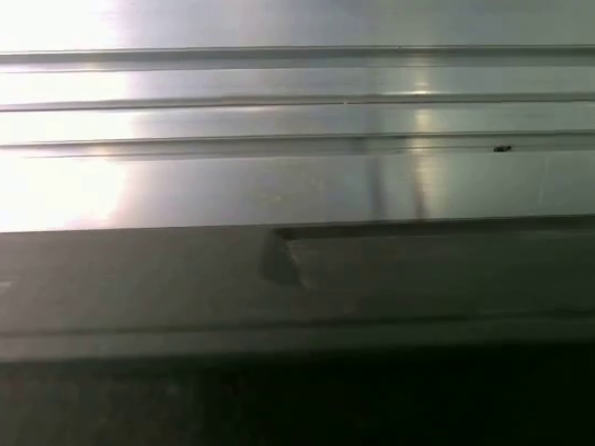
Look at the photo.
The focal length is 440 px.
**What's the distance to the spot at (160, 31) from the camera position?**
191 millimeters

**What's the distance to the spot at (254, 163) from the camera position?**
213 millimeters

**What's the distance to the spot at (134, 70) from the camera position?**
193 millimeters

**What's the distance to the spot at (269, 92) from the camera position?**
199 millimeters

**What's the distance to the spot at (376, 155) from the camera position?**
215 millimeters

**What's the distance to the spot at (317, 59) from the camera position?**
199 millimeters

